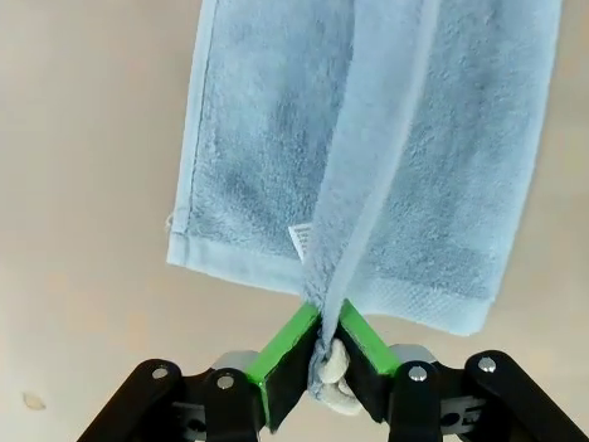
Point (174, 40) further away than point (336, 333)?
Yes
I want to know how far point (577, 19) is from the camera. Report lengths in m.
0.184
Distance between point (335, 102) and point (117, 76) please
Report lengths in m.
0.105
